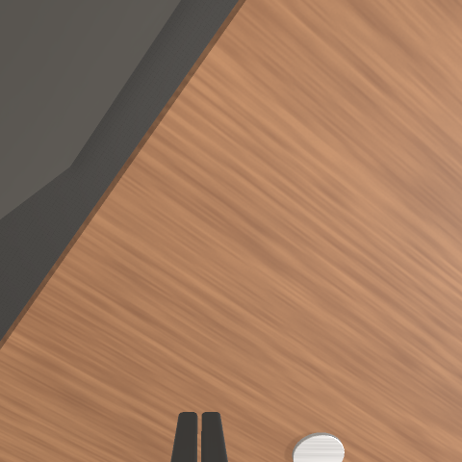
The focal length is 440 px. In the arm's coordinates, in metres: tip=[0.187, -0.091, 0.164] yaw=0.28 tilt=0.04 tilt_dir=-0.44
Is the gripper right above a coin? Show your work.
Coin: pixel (319, 449)
Going straight down, the gripper lands at: (193, 286)
Offset right in the picture ~ 0.060 m
Offset up in the picture ~ -0.086 m
Picture right, in the arm's axes = (cos(yaw), sin(yaw)) = (cos(0.28), sin(0.28)) = (0.961, 0.276)
Picture up, in the arm's axes = (-sin(yaw), cos(yaw)) = (-0.276, 0.961)
Move = offset right * picture right + offset up * picture up = 0.060 * (0.961, 0.276) + (-0.086) * (-0.276, 0.961) = (0.081, -0.066) m
Goal = tip + move = (0.187, -0.091) + (0.081, -0.066) = (0.268, -0.157) m
Length of the move = sqrt(0.081**2 + (-0.066)**2) = 0.104 m
Lined up (within 0.02 m)? 0.104 >= 0.02, so no
